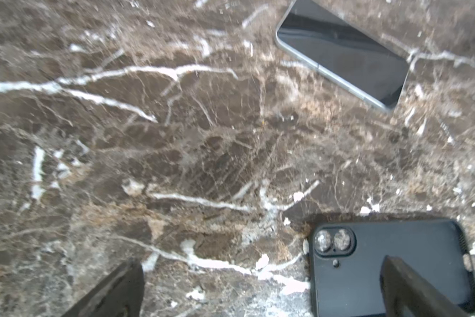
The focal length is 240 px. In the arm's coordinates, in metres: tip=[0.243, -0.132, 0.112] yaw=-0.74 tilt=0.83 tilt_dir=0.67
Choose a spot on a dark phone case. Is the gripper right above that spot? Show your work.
Dark phone case: pixel (429, 243)
Going straight down, the gripper lands at: (236, 253)
Error right in the picture ≈ 0.175 m
Error up in the picture ≈ 0.005 m
Picture right, in the arm's axes = (cos(yaw), sin(yaw)) = (cos(-0.74), sin(-0.74)) = (0.738, -0.674)
Picture up, in the arm's axes = (-sin(yaw), cos(yaw)) = (0.674, 0.738)
Move = error right × picture right + error up × picture up = 0.175 × (0.738, -0.674) + 0.005 × (0.674, 0.738) = (0.133, -0.114) m
Goal = tip + move = (0.243, -0.132) + (0.133, -0.114) = (0.376, -0.246) m
Distance to move = √(0.133² + (-0.114)²) = 0.175 m
Lined up (within 0.02 m)? 0.175 ≥ 0.02, so no
